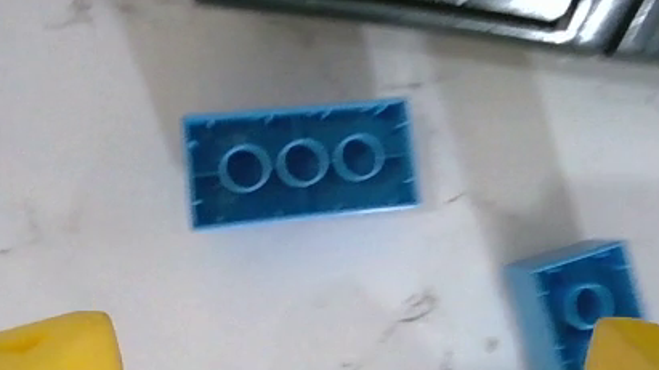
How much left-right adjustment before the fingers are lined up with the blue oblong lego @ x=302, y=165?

left by 1.5 centimeters

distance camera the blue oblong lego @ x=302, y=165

17.8 centimeters

